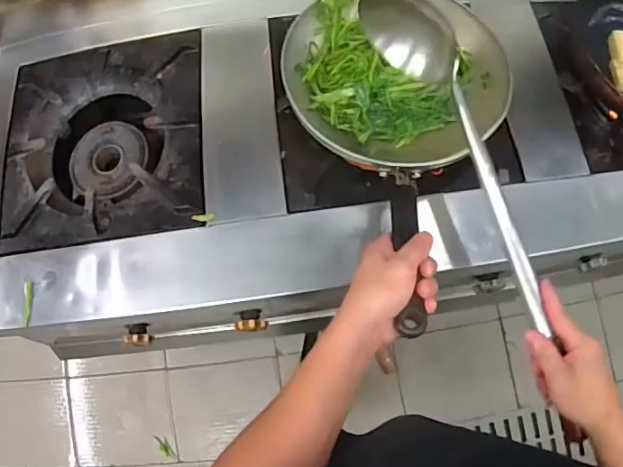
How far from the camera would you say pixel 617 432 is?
423 millimetres

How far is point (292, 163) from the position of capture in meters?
0.69

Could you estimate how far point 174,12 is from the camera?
78.7 centimetres

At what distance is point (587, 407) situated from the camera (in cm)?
44.4

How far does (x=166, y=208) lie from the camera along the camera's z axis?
680mm

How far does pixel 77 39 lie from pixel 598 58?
801mm

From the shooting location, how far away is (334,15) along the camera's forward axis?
693mm

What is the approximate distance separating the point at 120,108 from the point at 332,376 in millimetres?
661

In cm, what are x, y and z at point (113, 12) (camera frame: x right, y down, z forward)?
(-31.8, -33.6, 77.9)

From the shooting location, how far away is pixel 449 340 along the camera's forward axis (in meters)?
1.34

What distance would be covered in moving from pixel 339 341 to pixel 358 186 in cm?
27.8

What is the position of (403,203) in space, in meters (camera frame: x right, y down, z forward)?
(0.094, -0.031, 0.565)

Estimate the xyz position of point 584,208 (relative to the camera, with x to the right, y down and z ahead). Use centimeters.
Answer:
(35.7, -3.2, 66.9)

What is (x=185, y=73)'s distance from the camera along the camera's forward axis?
0.74 metres

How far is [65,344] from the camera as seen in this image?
872 millimetres
